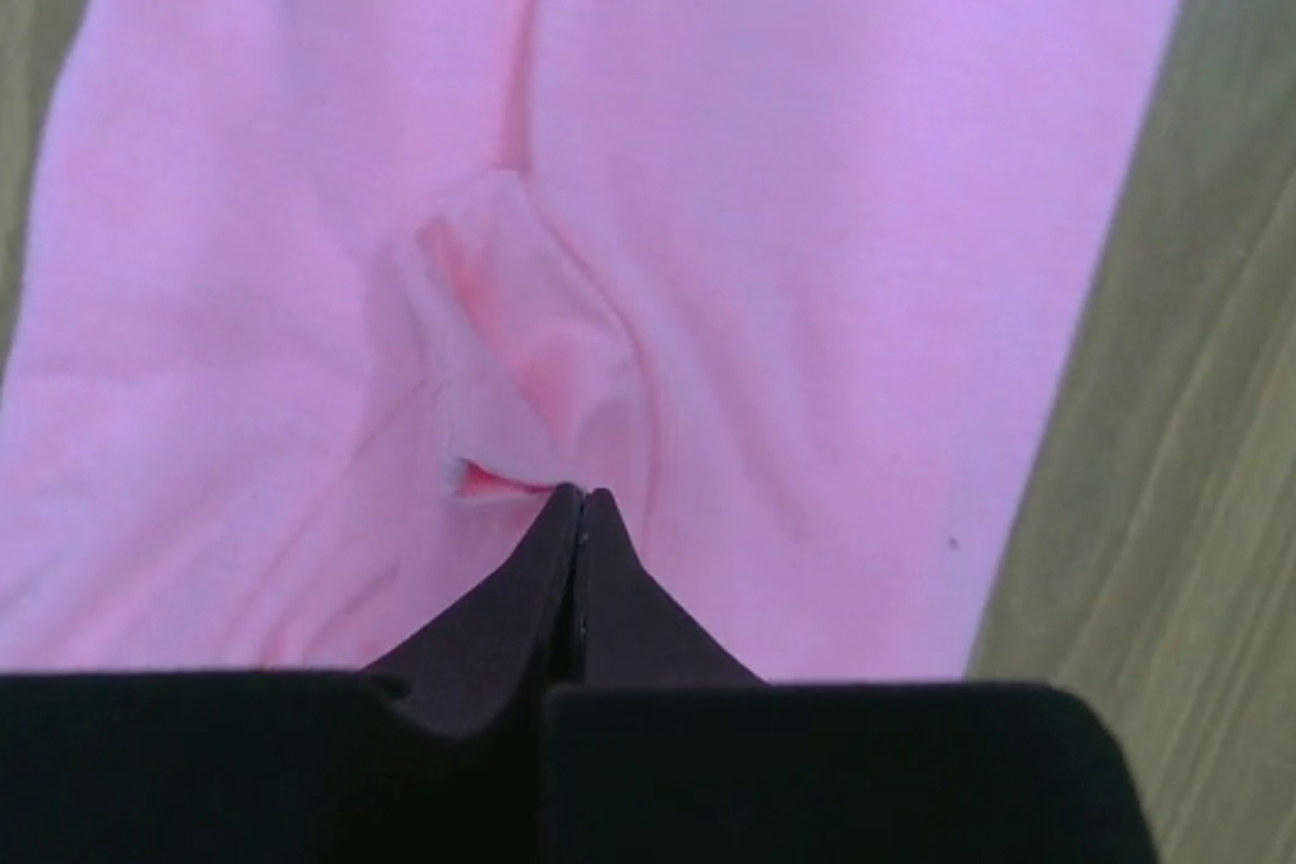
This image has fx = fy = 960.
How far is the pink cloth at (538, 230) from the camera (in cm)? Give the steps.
Physical size ≈ 21.2 cm
Edge pixels: (33, 225), (1099, 237)
Size in pixels = √((1099 - 33)² + (237 - 225)²) = 1066 px
Distance = focal length × physical size / size in pixels = 960 × 21.2 / 1066 = 19.1 cm
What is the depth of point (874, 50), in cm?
18.5
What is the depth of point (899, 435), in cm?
19.6
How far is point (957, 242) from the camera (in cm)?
19.2
